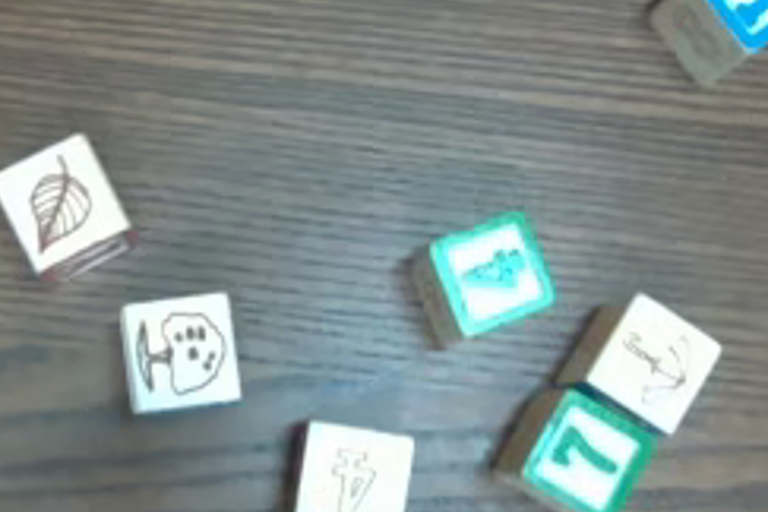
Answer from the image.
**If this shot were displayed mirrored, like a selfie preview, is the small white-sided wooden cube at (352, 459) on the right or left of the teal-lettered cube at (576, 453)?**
Right

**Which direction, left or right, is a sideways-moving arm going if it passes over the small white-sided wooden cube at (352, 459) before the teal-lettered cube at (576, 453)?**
Right

